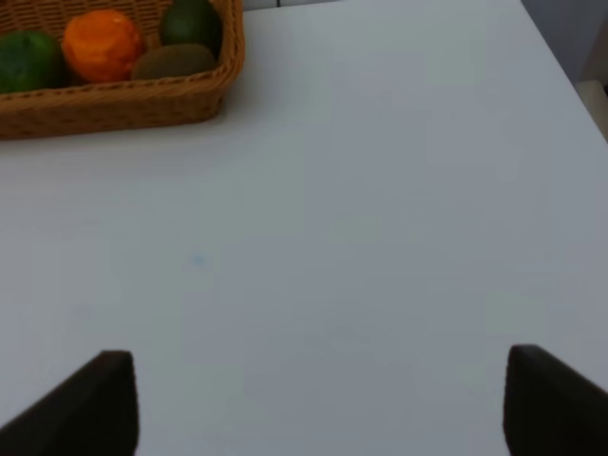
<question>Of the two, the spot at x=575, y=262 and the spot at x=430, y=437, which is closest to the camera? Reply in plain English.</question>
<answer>In the depth comparison of the spot at x=575, y=262 and the spot at x=430, y=437, the closer one is the spot at x=430, y=437.</answer>
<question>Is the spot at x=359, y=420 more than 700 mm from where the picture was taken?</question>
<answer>no</answer>
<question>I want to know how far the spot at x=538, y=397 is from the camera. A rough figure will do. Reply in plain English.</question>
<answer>The spot at x=538, y=397 is at a depth of 104 mm.</answer>
